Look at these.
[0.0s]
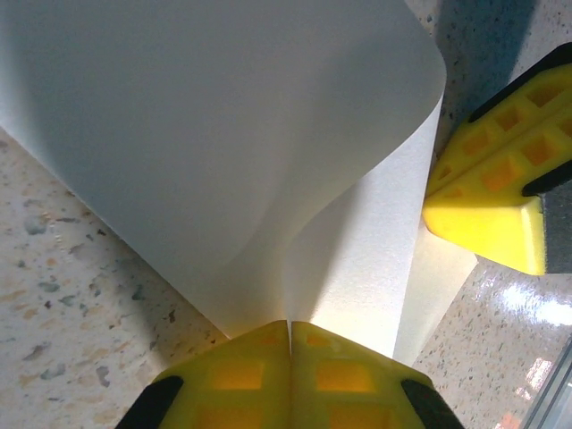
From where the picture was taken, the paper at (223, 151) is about 3.1 inches away.
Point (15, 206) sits 2.3 inches from the camera.
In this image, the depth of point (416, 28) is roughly 4.3 inches.
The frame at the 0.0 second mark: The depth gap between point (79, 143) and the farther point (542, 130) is 1.5 inches.
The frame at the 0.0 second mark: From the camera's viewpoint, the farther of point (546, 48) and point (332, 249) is point (546, 48).
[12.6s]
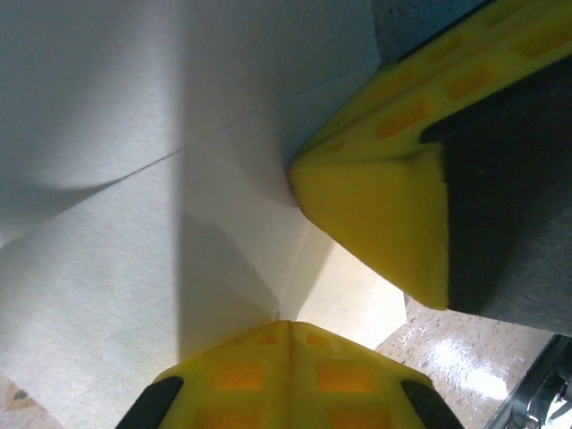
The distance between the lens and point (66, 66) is 2.0 inches.
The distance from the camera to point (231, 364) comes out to 2.8 inches.
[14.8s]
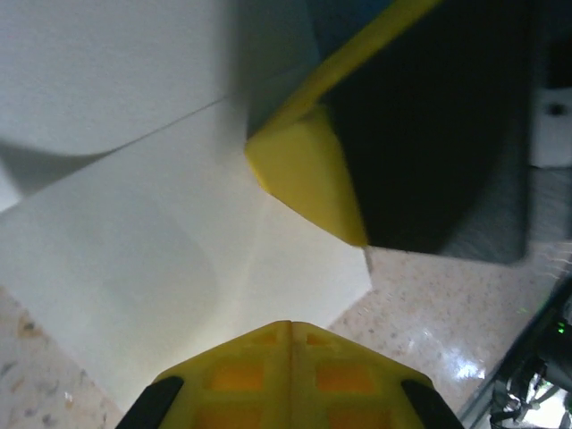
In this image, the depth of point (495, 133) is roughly 2.3 inches.
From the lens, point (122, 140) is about 3.1 inches away.
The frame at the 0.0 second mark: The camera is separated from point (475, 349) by 7.1 inches.
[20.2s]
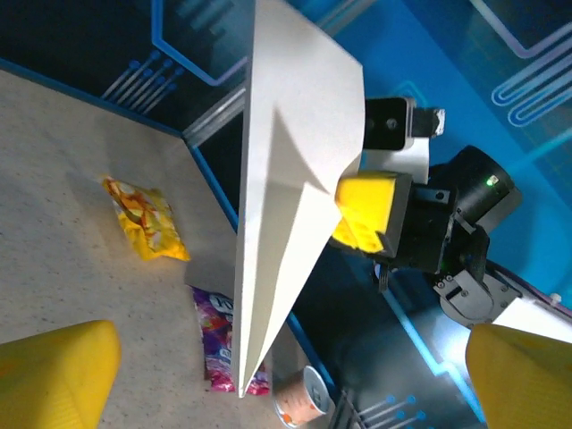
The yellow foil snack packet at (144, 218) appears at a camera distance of 18.5 inches.
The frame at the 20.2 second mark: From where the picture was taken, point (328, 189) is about 7.8 inches away.
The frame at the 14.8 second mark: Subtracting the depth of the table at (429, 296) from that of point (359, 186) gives -4.7 inches.
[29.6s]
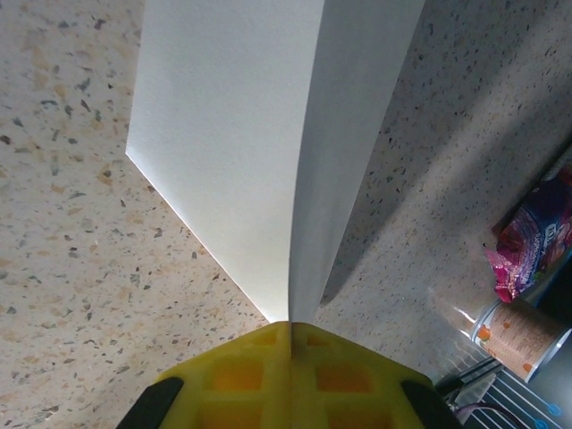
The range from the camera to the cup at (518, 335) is 14.1 inches.
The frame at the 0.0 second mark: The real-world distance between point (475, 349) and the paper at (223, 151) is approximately 6.8 inches.
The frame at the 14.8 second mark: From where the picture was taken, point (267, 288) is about 4.5 inches away.
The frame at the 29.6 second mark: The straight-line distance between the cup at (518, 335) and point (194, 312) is 14.5 inches.
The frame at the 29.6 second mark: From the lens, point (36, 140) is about 3.3 inches away.
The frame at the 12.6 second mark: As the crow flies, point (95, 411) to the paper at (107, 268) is 1.2 inches.
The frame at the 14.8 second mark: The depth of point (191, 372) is 2.6 inches.
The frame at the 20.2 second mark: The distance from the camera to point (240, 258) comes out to 5.8 inches.
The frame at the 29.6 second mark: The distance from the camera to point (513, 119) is 8.4 inches.
